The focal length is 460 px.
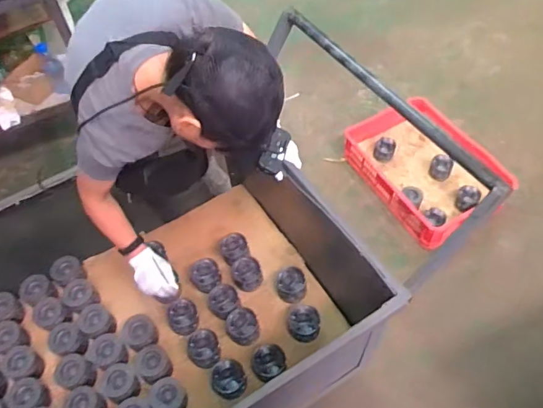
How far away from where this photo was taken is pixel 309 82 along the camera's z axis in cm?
229.0

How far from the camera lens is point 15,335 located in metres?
1.253

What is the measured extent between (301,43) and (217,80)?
1662 millimetres

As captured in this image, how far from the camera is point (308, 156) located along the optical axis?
2.159 m

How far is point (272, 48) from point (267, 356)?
0.835 m

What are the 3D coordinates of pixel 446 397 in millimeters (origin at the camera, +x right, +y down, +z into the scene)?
(527, 580, 1393)

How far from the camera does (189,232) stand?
1585mm

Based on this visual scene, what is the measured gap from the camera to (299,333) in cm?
127.7

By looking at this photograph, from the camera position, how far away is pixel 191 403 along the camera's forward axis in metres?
1.193

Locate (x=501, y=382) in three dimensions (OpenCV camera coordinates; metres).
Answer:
(0.687, 0.532, 1.381)

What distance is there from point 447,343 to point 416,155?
2.866 feet

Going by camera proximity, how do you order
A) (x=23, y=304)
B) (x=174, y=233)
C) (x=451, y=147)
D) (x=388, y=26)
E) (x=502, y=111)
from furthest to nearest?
(x=388, y=26) > (x=502, y=111) > (x=174, y=233) > (x=23, y=304) > (x=451, y=147)

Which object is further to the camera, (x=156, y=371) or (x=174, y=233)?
(x=174, y=233)

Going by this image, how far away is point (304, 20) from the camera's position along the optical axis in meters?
1.211

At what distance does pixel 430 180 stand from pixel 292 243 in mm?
792

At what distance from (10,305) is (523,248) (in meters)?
1.730

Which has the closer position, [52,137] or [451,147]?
[451,147]

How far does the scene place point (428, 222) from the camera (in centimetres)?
176.0

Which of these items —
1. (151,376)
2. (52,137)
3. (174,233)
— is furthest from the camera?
(52,137)

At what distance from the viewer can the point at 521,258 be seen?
1.695 metres

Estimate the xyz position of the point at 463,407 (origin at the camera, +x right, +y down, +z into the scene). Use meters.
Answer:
(0.568, 0.602, 1.371)

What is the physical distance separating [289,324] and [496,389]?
0.656 m

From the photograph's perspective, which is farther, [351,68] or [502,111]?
[502,111]
